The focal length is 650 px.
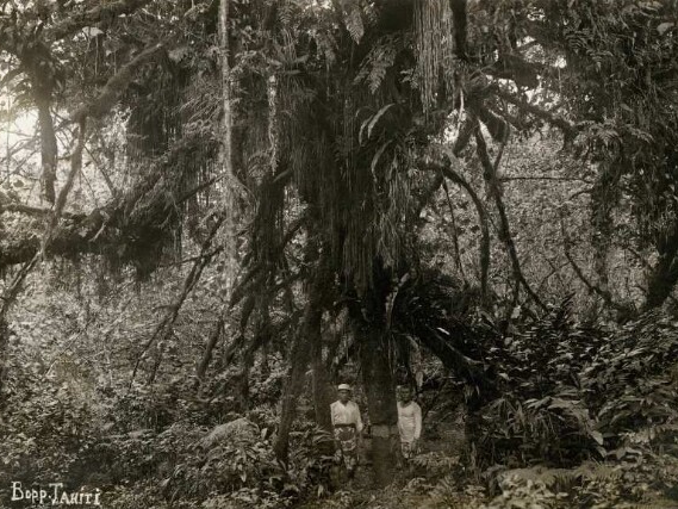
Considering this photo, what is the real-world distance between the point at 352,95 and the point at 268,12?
3.91ft

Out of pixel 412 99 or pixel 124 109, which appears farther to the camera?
pixel 124 109

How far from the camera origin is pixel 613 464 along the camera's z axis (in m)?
5.49

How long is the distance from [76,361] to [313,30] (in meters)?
6.76

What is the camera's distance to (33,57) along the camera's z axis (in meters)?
5.78

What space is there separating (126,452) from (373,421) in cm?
373

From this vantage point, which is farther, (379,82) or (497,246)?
(497,246)

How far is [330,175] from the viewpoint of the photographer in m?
7.08

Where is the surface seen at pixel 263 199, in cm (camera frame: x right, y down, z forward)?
(-87, -64, 763)

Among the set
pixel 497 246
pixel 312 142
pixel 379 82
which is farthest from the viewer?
pixel 497 246

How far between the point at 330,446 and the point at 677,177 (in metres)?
4.97

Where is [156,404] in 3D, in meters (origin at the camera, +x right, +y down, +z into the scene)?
(-2.75, 2.26, 9.90)

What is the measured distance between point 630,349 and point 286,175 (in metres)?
4.12

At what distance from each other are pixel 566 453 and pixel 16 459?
6437mm

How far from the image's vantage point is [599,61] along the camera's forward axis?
5.89m

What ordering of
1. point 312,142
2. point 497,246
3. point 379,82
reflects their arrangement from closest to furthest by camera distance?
point 379,82 → point 312,142 → point 497,246

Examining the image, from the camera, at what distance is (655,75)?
656cm

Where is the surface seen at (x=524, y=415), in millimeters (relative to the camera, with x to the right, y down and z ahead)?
(1834, 1587, 6442)

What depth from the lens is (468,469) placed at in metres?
6.77

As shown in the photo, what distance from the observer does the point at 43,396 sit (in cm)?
990

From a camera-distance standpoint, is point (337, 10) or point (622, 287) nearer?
point (337, 10)

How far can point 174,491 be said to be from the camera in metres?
7.15

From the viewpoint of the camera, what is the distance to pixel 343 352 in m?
8.13
